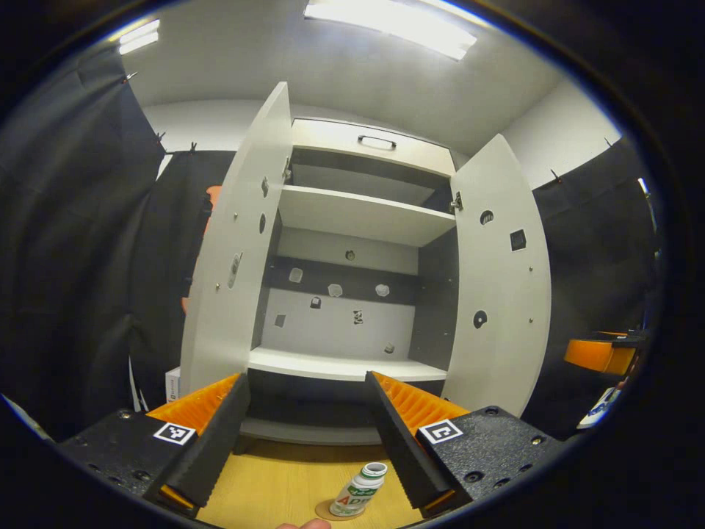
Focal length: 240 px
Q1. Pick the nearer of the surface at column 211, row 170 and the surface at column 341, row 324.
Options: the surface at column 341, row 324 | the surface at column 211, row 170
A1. the surface at column 341, row 324

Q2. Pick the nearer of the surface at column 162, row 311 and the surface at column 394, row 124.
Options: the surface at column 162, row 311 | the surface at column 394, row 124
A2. the surface at column 162, row 311

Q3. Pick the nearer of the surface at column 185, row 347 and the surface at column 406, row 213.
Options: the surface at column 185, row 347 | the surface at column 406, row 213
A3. the surface at column 185, row 347

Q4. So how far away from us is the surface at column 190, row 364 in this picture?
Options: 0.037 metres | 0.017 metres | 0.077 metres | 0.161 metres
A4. 0.161 metres

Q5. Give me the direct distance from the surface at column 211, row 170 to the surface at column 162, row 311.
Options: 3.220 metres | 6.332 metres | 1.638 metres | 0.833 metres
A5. 0.833 metres

